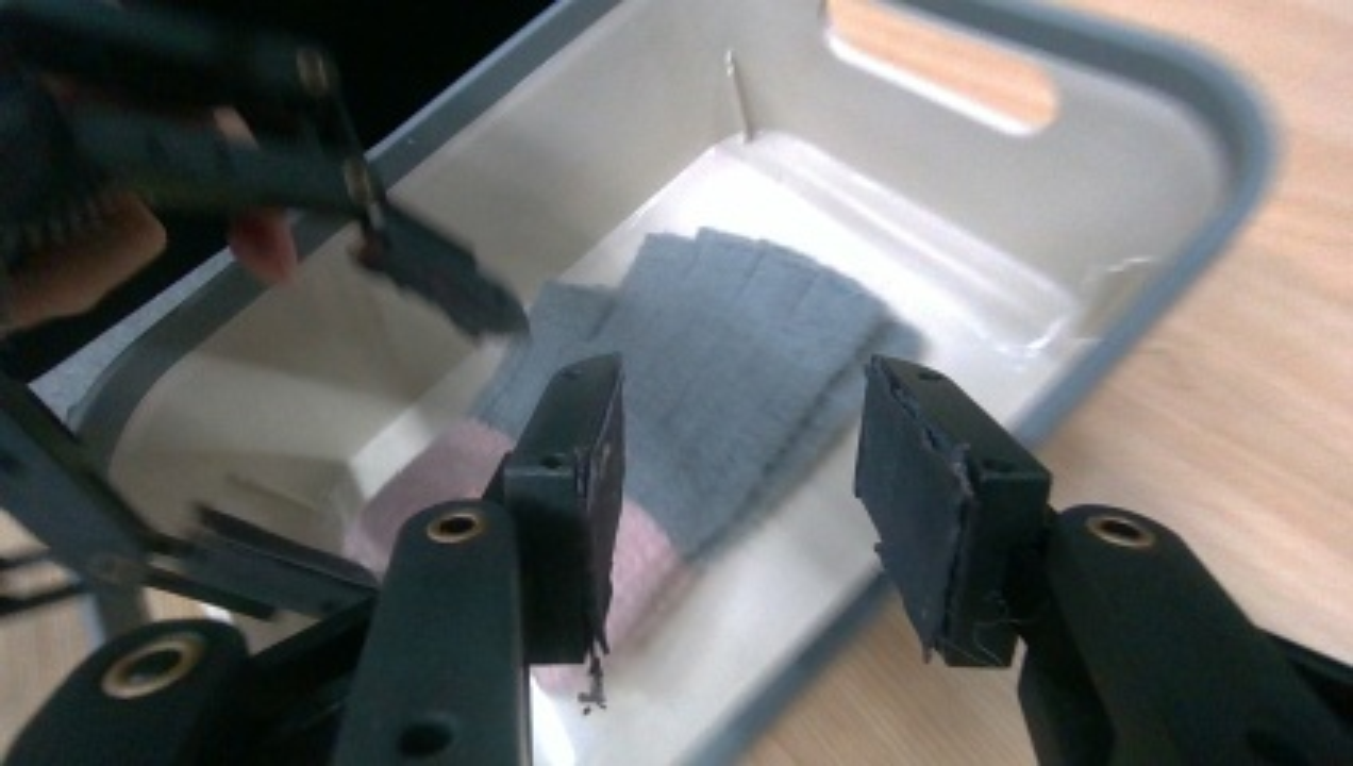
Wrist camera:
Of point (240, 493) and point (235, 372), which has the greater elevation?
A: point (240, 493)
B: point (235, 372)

B: point (235, 372)

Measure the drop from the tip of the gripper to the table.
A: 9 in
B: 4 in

B: 4 in

